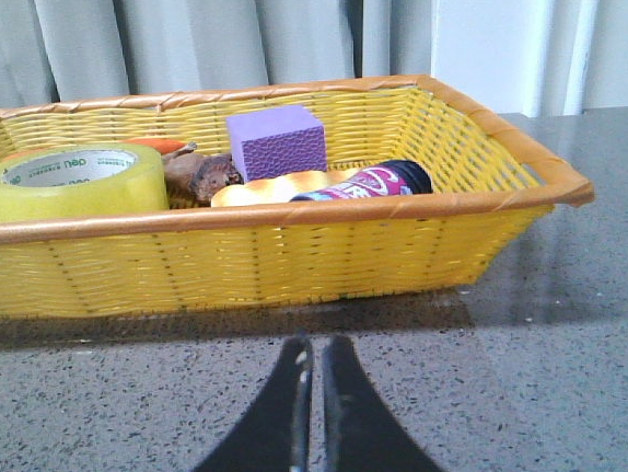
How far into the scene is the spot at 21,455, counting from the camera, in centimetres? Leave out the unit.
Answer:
20.6
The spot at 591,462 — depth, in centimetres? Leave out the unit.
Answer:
19.3
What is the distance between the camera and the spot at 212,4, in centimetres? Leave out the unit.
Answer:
57.2
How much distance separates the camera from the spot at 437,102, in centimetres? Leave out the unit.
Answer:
40.0
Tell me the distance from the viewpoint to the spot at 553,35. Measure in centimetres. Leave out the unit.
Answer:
60.0
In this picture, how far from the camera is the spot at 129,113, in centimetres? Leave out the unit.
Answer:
47.0
